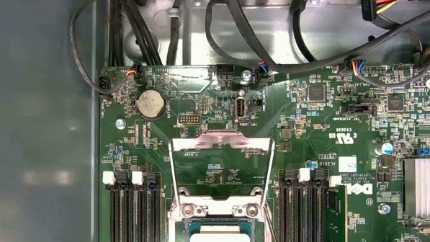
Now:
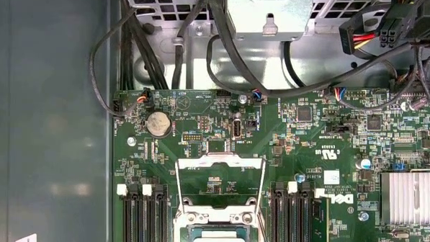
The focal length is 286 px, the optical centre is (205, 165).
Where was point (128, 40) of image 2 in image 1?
[118, 12]
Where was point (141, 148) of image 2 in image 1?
[131, 131]
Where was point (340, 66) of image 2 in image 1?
[356, 40]
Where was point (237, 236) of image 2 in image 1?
[240, 231]
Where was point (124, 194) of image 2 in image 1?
[112, 182]
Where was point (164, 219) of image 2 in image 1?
[157, 212]
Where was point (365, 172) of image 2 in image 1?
[386, 158]
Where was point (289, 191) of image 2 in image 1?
[301, 180]
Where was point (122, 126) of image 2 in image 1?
[109, 107]
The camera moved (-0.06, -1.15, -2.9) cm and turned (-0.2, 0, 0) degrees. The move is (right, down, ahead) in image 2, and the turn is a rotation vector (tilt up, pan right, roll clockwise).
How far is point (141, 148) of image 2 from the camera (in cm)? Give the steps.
Match in image 1: (131, 131)
Lens distortion: small
Without the rotation = (131, 131) rotated by (0.2, 0, 0) degrees = (131, 130)
Disparity in y = 130 - 148 = -18 px
Pixels from centre = 130 - 165 = -35 px
Depth = (focal length × move down - pixels from centre × move ahead) / disparity = (286 × (-1.15) - (-35) × (-2.9)) / (-18) = (-328.9 - 101.5) / (-18) = -430.4 / (-18) = 23.9 cm
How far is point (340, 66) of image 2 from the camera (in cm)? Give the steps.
Match in image 1: (356, 40)
Lens distortion: small
Without the rotation = (356, 40) rotated by (0.2, 0, 0) degrees = (356, 39)
Disparity in y = 39 - 66 = -27 px
Pixels from centre = 39 - 165 = -126 px
Depth = (focal length × move down - pixels from centre × move ahead) / disparity = (286 × (-1.15) - (-126) × (-2.9)) / (-27) = (-328.9 - 365.4) / (-27) = -694.3 / (-27) = 25.7 cm
